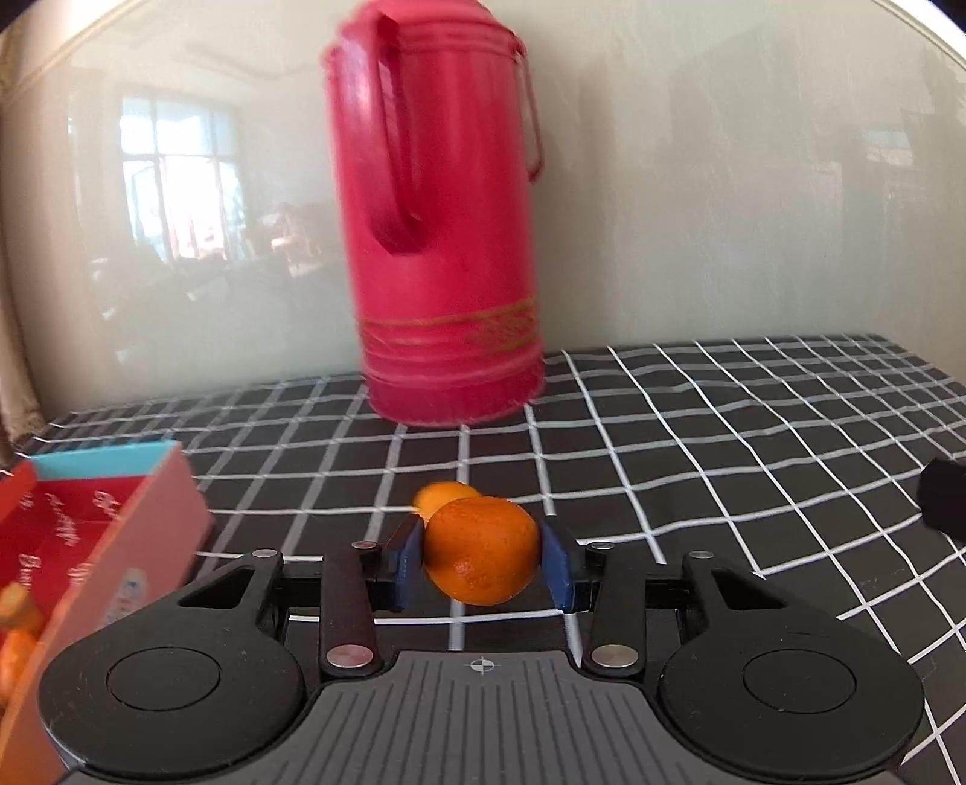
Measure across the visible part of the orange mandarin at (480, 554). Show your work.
Physical size ≈ 3.5 cm
Edge pixels: (472, 606), (490, 496)
Apparent size = √((490 - 472)² + (606 - 496)²) = 111 px
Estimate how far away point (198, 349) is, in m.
0.429
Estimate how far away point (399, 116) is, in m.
0.210
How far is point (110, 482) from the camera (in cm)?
21.1
